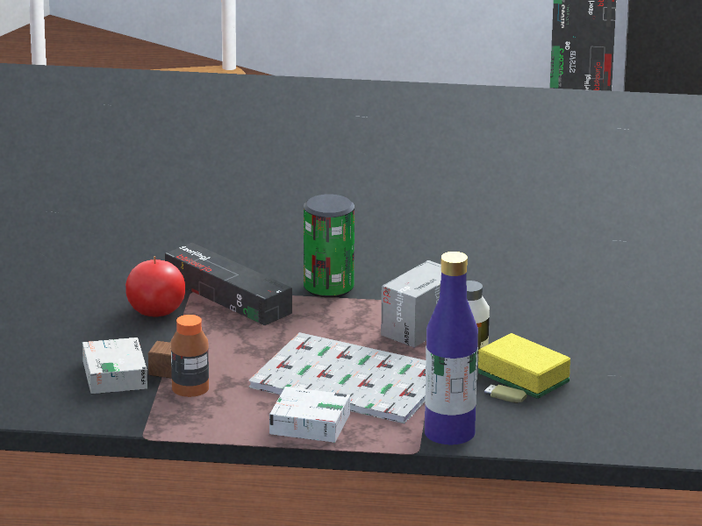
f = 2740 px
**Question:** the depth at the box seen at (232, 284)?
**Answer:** 3.52 m.

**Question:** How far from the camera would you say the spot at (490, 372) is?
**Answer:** 3.37 m.

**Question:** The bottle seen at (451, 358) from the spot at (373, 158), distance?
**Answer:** 0.85 m.

